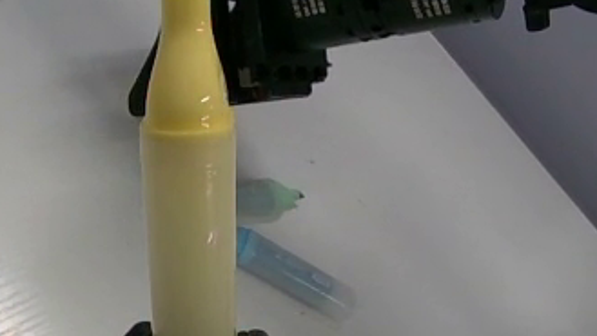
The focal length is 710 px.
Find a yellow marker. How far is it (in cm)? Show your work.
Pixel: (189, 126)
Endpoints: (149, 240), (234, 240)
Span in the image = 234 - 149 = 85 px
Physical span ≈ 1.3 cm
Depth = focal length × physical span / span in the image = 710 × 1.3 / 85 = 10.9 cm
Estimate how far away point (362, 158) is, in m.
0.535
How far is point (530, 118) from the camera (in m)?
0.745
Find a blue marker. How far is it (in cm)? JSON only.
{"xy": [265, 260], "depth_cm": 40.5}
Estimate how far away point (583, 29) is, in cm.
68.6
